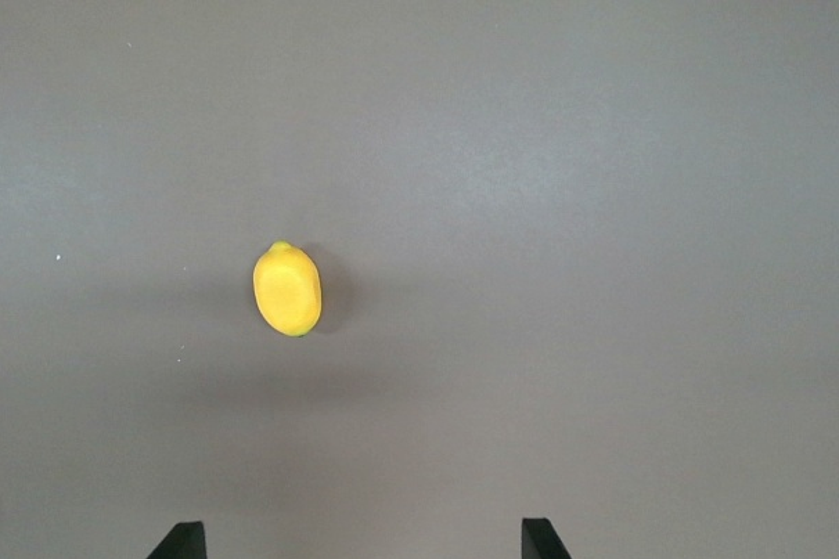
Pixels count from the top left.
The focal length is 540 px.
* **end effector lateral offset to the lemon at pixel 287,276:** Left: 9 centimetres.
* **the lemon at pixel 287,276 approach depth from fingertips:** 34 centimetres.
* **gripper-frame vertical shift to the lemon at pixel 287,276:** Up: 7 centimetres.
